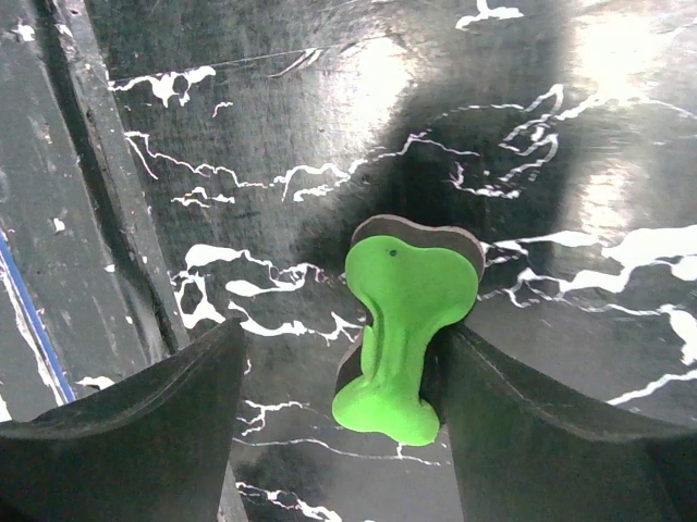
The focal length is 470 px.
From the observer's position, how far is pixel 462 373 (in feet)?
0.38

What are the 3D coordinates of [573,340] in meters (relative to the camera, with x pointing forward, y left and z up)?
(0.156, -0.074, -0.026)

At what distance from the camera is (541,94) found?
0.13m

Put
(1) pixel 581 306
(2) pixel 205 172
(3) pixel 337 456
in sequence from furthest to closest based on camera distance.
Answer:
(3) pixel 337 456, (2) pixel 205 172, (1) pixel 581 306

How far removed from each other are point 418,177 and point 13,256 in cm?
20.1

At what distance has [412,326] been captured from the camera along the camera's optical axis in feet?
0.44

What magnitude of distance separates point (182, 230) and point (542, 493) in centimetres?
15.8

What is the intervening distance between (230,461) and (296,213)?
145 mm

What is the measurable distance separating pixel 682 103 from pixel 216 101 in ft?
0.45

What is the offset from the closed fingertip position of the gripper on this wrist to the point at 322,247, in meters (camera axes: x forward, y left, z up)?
(0.021, 0.001, 0.024)

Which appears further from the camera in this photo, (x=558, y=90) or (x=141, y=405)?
(x=558, y=90)

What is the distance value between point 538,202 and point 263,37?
0.323ft

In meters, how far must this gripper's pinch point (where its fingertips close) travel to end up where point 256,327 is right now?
0.06

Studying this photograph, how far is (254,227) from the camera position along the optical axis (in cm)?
17.6

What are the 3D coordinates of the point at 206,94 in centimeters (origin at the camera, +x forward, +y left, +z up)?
(16.0, 4.8, 5.7)

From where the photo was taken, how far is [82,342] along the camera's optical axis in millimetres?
239

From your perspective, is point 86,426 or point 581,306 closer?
point 86,426

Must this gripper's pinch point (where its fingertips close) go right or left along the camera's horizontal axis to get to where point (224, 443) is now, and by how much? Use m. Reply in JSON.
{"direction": "left", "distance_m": 0.024}

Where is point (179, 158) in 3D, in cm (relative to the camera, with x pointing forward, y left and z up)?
(17.4, 6.3, 3.8)

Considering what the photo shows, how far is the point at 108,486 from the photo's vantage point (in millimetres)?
63

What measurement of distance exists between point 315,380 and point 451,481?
0.235ft

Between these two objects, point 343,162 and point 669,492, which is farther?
point 343,162

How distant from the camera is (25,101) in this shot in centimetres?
19.0

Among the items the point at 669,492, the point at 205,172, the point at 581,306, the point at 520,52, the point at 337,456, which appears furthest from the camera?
the point at 337,456

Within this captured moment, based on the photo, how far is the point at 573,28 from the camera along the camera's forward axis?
121mm

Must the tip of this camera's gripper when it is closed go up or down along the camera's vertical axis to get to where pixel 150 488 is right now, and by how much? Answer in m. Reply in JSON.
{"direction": "down", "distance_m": 0.018}

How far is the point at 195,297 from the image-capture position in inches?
7.86
